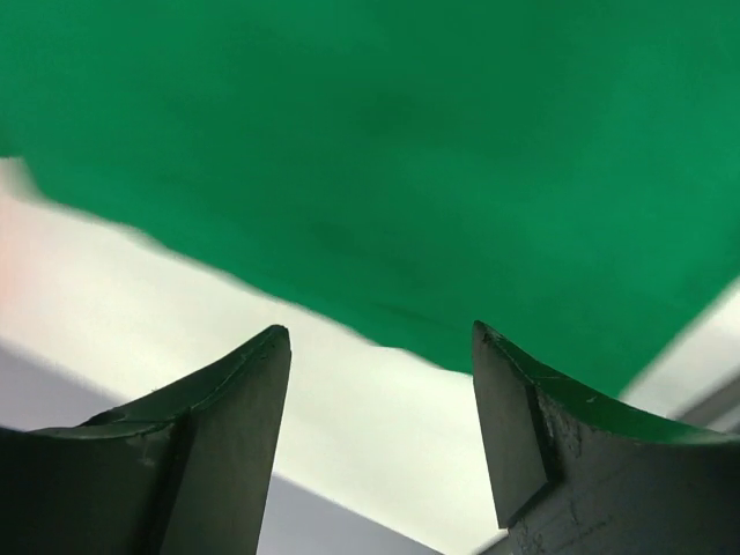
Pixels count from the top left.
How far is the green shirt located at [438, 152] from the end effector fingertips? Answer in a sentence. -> Measured from the fingertips, the green shirt located at [438, 152] is 3.2 in away.
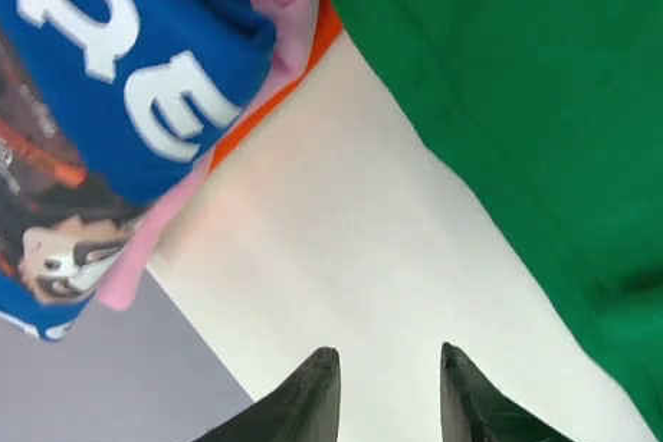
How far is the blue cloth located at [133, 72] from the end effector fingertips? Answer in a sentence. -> Measured from the fingertips, the blue cloth located at [133, 72] is 3.8 in away.
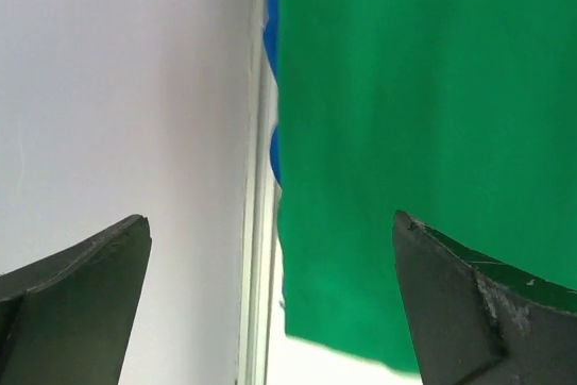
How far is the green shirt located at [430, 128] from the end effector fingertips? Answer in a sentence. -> Measured from the fingertips, the green shirt located at [430, 128] is 3.9 in away.
